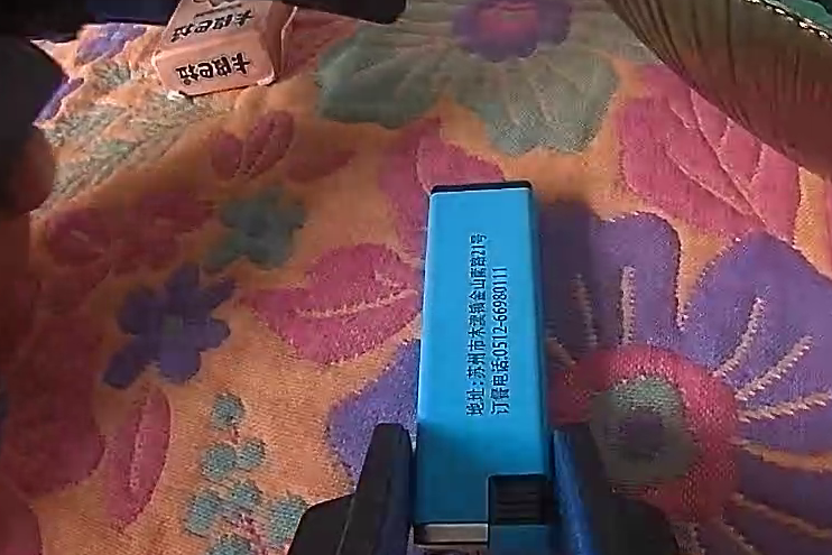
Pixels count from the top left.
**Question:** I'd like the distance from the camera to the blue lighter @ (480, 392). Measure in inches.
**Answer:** About 4.8 inches

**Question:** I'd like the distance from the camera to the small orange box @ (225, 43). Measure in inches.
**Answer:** About 7.7 inches

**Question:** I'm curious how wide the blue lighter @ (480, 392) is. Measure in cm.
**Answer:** About 2.3 centimeters

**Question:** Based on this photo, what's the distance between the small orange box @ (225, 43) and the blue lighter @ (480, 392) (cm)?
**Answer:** About 14.1 centimeters

